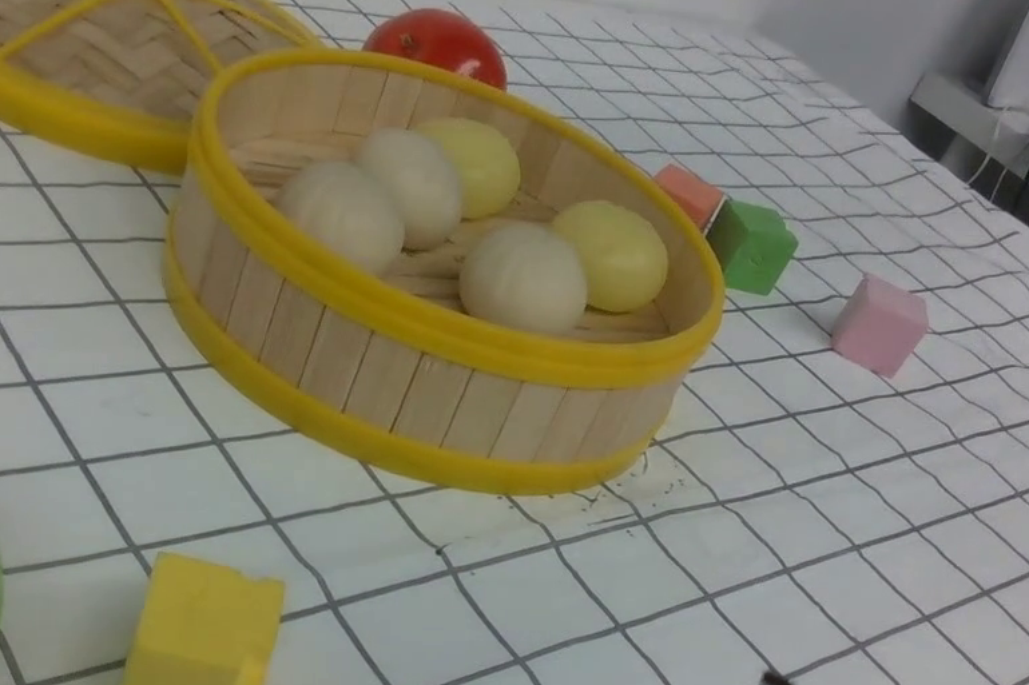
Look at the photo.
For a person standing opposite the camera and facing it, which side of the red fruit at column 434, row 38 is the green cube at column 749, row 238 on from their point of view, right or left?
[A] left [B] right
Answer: A
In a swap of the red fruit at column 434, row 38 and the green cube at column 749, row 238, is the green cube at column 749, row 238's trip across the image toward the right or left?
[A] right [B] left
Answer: B
